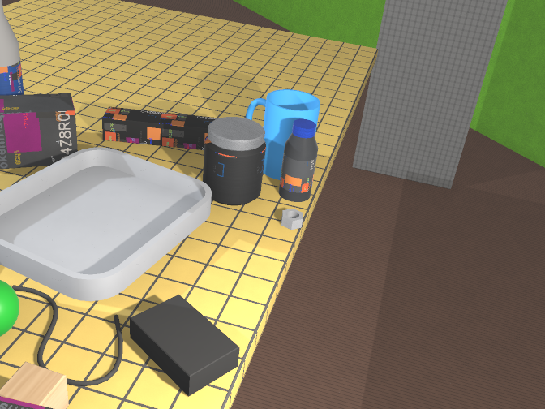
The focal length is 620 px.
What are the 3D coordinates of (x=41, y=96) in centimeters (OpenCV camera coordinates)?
(-31.5, -14.8, 84.8)

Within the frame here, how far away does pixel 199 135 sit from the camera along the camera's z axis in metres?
0.923

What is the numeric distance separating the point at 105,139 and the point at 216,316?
412 mm

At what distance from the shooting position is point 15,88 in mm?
856

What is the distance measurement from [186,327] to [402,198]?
2.178 meters

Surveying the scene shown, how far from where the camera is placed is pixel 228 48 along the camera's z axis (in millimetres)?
1354

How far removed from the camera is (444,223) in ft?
8.264

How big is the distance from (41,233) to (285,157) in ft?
1.033

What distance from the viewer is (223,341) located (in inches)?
22.34

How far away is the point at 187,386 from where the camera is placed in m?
0.537

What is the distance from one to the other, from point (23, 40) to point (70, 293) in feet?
2.671

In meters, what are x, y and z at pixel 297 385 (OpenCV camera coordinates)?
(0.068, 0.498, 1.711)

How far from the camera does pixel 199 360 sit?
1.785 feet

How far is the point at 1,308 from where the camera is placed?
1.798ft

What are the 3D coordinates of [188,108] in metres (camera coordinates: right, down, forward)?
(-0.143, -0.164, 1.061)

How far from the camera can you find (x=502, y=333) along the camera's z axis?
6.519 ft

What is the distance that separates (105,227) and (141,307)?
14.5 cm

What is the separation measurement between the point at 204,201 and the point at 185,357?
0.256 metres
